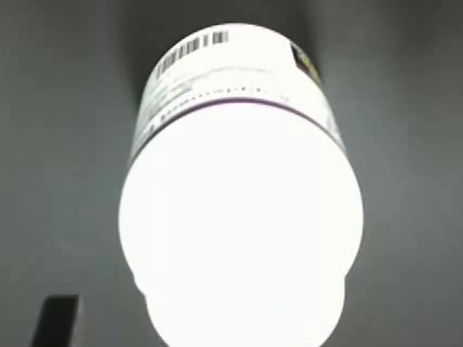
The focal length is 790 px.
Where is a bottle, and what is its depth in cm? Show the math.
Pixel: (239, 198)
Endpoints: (120, 243), (348, 160)
Apparent span = sqrt((348 - 120)**2 + (243 - 160)**2) = 243 px
Physical span ~ 5.2 cm
Depth = focal length * physical span / apparent span = 790 * 5.2 / 243 = 16.9 cm
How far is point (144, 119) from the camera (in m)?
0.205
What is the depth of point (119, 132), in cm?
24.8
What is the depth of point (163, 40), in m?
0.232
